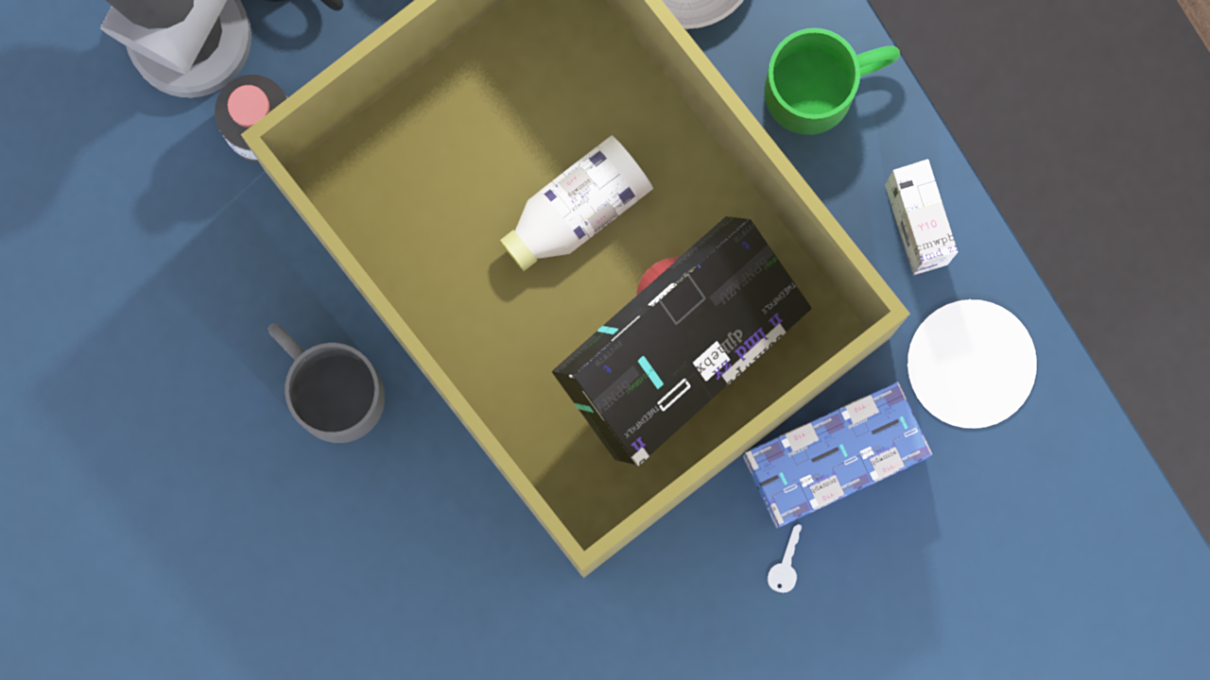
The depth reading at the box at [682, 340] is 3.11 m.
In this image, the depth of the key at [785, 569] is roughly 3.21 m.
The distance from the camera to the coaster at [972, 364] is 3.22 m.
